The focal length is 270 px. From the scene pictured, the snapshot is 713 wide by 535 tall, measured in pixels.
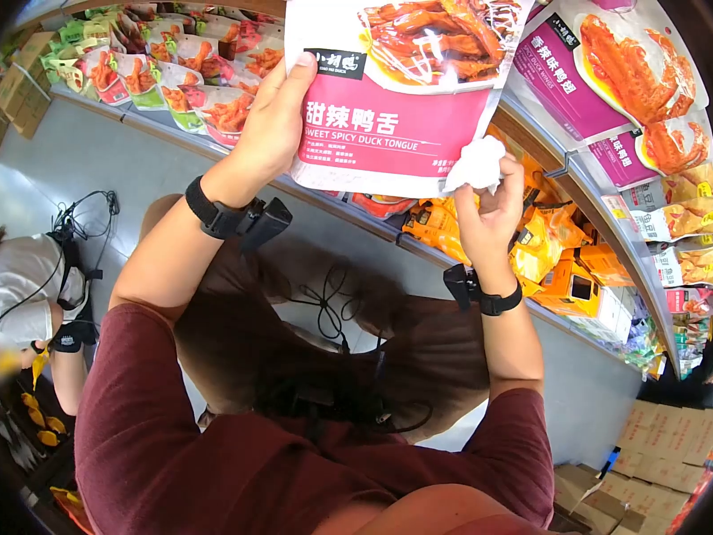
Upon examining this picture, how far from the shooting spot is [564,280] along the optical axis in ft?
2.360

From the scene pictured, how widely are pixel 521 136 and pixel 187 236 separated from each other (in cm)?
37.2

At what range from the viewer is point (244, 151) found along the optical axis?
0.635ft

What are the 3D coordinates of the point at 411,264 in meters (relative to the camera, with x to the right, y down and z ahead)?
(0.182, -0.009, 0.895)

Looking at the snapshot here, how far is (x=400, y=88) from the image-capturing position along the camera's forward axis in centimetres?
17.5

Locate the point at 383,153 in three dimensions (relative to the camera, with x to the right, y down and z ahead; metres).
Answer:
(0.023, -0.099, 0.222)

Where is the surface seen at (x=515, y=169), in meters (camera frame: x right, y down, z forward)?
(0.157, -0.095, 0.225)

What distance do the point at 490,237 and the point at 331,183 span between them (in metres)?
0.167

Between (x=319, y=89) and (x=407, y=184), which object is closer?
(x=319, y=89)

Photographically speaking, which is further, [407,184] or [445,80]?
[407,184]

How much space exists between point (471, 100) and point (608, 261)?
2.781 ft

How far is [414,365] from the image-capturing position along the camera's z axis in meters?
0.424

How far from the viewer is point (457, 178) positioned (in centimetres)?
24.1

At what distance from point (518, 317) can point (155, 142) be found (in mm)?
1033

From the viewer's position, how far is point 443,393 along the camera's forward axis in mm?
392

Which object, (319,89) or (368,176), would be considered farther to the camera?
(368,176)

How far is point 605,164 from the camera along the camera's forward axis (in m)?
0.227

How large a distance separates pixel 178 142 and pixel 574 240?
1.244 m

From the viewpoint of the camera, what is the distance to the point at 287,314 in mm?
854

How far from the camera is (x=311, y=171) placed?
0.769 ft

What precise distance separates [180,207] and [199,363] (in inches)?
9.38
